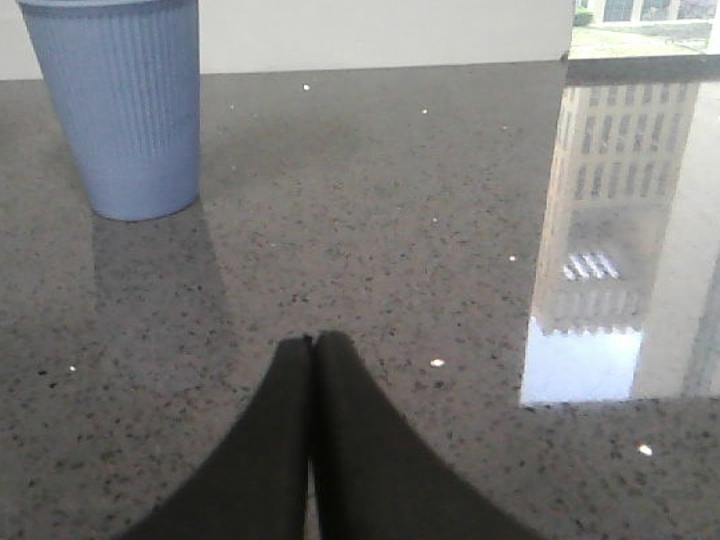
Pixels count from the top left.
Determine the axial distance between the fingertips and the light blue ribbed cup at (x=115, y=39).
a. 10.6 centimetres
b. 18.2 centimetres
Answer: b. 18.2 centimetres
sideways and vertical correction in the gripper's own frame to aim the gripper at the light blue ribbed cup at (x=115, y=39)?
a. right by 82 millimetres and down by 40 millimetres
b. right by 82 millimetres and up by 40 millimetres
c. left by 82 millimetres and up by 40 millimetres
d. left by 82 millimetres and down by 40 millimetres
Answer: c. left by 82 millimetres and up by 40 millimetres
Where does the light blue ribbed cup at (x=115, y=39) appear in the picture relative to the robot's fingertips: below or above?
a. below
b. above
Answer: b. above
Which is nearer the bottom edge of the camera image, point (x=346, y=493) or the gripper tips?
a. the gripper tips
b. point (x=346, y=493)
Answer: b. point (x=346, y=493)
